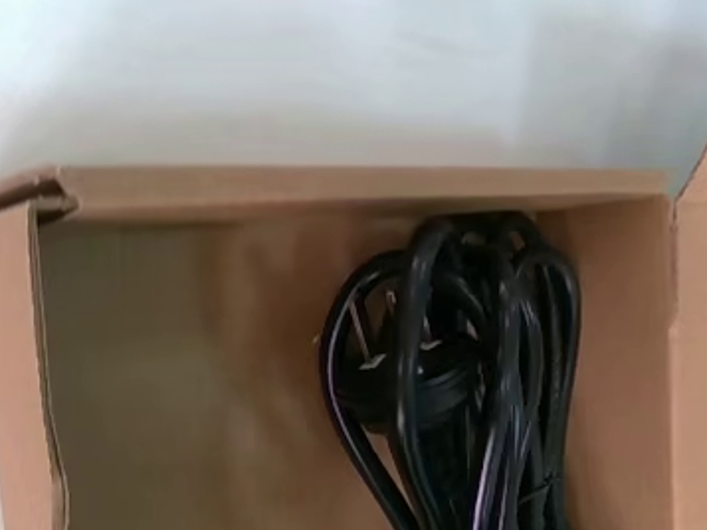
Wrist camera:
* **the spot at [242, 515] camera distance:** 195mm
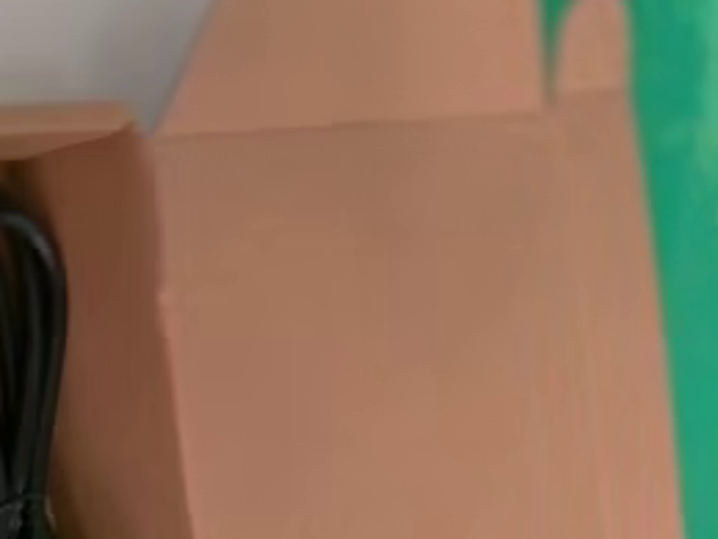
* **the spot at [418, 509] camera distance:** 328mm
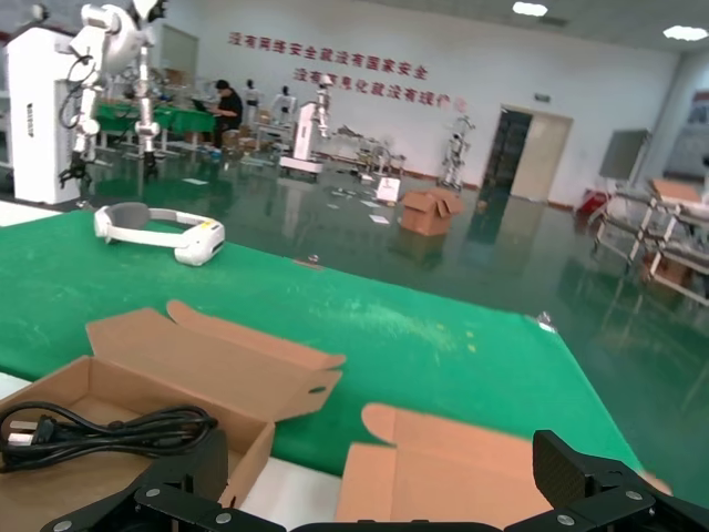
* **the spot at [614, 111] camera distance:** 6096mm
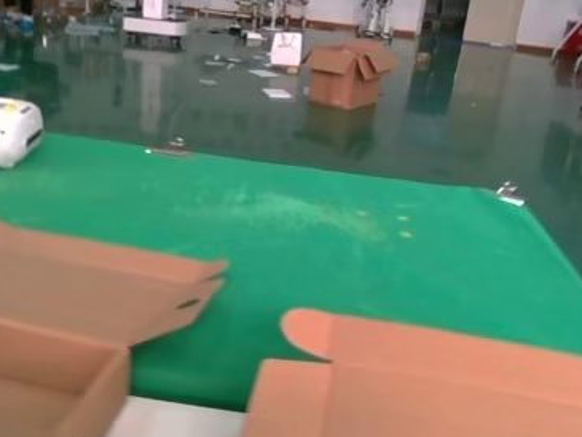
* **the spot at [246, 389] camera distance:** 510mm
